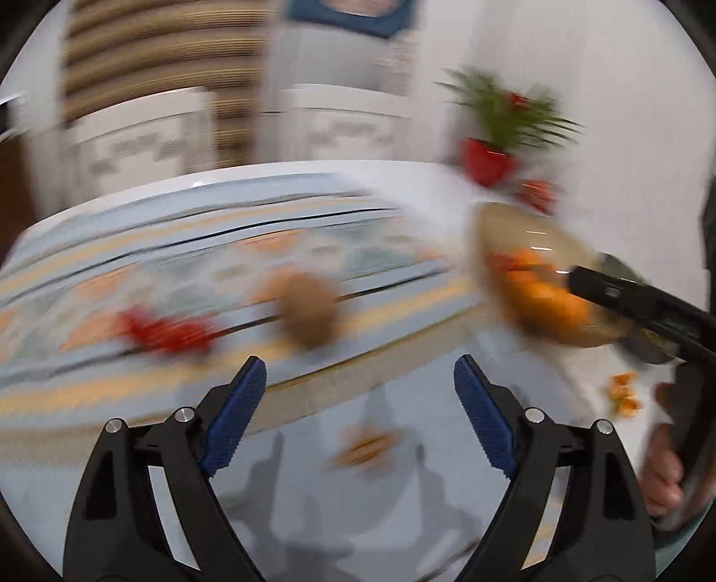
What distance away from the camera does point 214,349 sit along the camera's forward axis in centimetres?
19.1

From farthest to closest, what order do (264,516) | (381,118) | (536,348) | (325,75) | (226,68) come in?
(226,68) → (325,75) → (381,118) → (536,348) → (264,516)

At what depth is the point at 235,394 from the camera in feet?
0.26

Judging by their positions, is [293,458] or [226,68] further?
[226,68]

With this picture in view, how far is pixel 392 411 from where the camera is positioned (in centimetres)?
18.5

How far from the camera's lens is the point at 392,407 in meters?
0.19

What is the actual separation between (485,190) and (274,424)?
72.1cm

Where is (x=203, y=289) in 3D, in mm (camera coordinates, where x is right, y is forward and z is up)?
(-143, 228, -2)

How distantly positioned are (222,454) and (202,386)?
12.7cm

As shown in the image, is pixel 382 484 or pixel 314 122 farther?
pixel 314 122

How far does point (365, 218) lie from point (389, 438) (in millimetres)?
271

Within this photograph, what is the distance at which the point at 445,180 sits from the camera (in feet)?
2.04

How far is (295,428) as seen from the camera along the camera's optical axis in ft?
0.53

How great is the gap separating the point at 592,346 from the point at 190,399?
38.0 centimetres

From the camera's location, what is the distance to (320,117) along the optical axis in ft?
1.91

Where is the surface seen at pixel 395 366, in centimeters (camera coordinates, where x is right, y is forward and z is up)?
(3.0, 21.3, -6.3)

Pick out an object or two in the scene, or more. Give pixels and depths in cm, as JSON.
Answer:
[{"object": "patterned cloth", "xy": [178, 250], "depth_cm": 25.2}, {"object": "brown kiwi", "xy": [308, 308], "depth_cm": 18.7}, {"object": "amber bowl", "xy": [514, 232], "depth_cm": 39.1}]

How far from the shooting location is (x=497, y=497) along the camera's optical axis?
137 millimetres
